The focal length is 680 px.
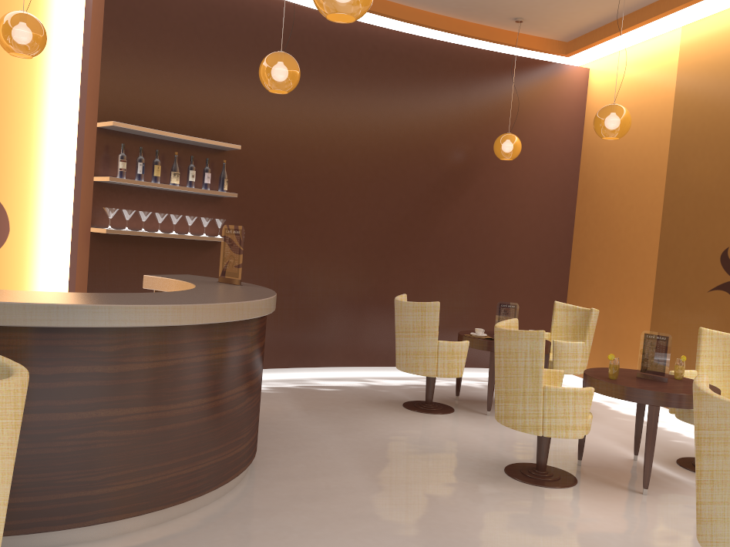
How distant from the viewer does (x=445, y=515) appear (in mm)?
3777

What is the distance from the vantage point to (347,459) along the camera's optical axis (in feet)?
15.1

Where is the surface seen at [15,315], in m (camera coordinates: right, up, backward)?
(-1.44, -0.17, -2.79)

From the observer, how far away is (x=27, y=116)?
5.89m

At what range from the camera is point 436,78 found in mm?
7702

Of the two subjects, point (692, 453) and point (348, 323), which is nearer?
point (692, 453)

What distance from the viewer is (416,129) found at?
7.65 m

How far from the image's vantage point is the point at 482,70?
26.0ft

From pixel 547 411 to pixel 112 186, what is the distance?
395 centimetres

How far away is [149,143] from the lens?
5993 millimetres

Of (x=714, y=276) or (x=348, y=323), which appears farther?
(x=348, y=323)

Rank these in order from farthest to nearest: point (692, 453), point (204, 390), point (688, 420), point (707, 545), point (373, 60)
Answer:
point (373, 60), point (692, 453), point (688, 420), point (204, 390), point (707, 545)

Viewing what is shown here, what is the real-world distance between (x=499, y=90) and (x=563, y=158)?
1158 mm

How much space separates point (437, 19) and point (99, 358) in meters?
5.76

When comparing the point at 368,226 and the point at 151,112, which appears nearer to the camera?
the point at 151,112

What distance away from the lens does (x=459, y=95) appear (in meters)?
7.82

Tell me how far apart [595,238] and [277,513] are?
5664 mm

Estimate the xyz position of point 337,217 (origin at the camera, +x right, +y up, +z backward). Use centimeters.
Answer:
(-30, 60, -730)

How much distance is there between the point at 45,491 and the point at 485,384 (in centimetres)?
547

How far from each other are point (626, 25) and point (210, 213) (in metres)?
4.60

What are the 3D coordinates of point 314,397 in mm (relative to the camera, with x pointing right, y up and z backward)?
(-474, -1153, -6352)

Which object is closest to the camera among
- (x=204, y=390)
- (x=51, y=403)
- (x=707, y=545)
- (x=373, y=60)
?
(x=707, y=545)

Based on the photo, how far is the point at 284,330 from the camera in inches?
279
